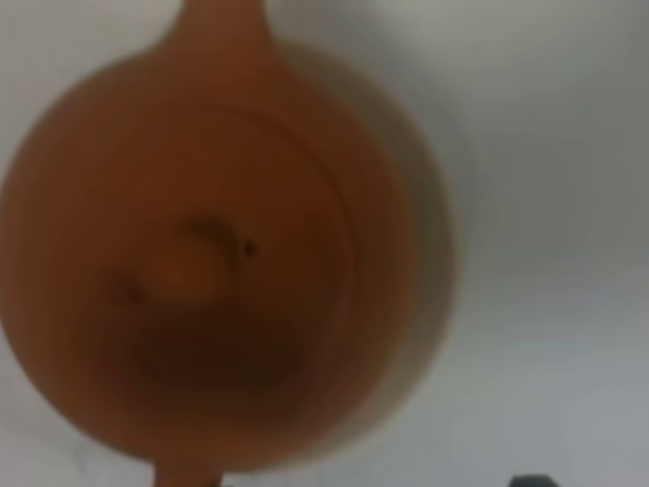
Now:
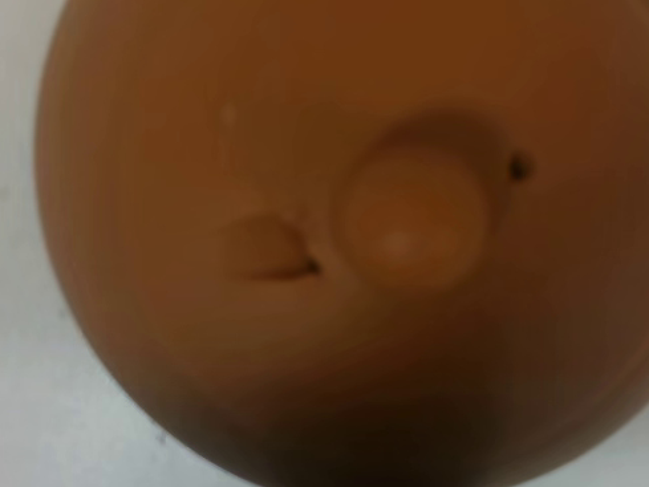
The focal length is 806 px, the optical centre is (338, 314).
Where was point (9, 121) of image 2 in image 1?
out of view
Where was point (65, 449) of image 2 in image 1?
[7, 477]
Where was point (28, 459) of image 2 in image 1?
out of view
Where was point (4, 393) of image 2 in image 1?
out of view
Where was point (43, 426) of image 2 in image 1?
out of view
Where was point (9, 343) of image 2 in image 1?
out of view
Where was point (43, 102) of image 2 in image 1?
out of view
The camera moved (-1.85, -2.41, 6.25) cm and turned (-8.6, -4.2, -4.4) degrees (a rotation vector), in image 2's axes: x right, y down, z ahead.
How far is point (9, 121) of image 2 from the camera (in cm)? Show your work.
Match in image 1: out of view, so can't triangulate
Depth ≈ 14.9 cm
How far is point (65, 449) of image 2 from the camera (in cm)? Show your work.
Match in image 1: (7, 477)
Lens distortion: small
Without the rotation = (7, 477) rotated by (8.6, 4.2, 4.4) degrees = (72, 329)
Disparity in y = 329 - 449 = -120 px
Pixels from centre = 329 - 314 = 15 px
Depth = (focal length * move down - pixels from centre * move ahead) / disparity = (806 * (-2.41) - 15 * 6.25) / (-120) = (-1942.46 - 93.75) / (-120) = -2036.21 / (-120) = 17.0 cm
